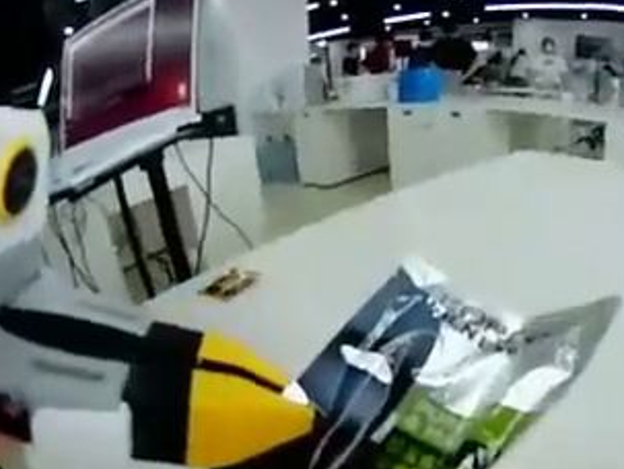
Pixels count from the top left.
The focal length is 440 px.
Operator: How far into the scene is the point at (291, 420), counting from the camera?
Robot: 5.3 inches
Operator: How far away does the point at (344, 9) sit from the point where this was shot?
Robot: 218.2 inches
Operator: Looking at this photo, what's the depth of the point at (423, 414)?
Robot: 5.9 inches
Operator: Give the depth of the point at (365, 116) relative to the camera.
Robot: 150.6 inches
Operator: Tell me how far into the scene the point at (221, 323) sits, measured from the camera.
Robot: 16.6 inches
